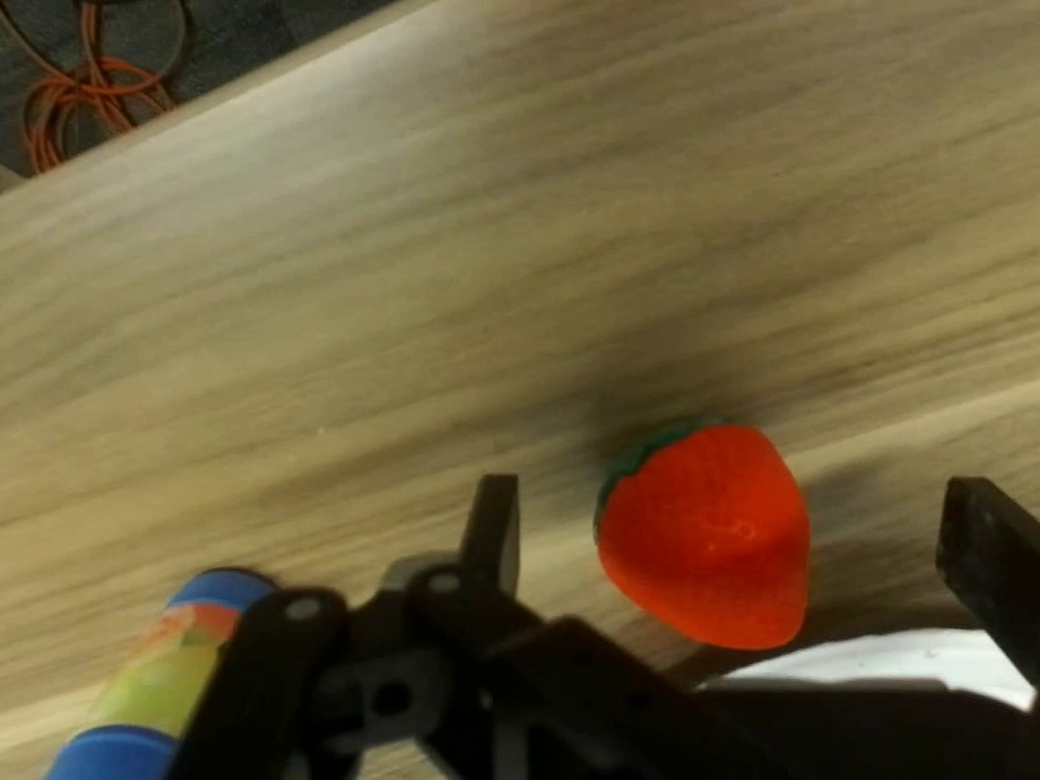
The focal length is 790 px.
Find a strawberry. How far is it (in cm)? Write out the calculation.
Location: (711, 537)
Edges: (595, 530), (809, 540)
Size in pixels = sqrt((809 - 595)**2 + (540 - 530)**2) = 214 px
Physical size ~ 4.4 cm
Depth = focal length * physical size / size in pixels = 790 * 4.4 / 214 = 16.2 cm
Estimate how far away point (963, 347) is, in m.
0.18
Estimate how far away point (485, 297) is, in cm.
17.5
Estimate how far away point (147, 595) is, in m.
0.21
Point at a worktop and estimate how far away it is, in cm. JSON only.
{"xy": [320, 324], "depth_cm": 17.8}
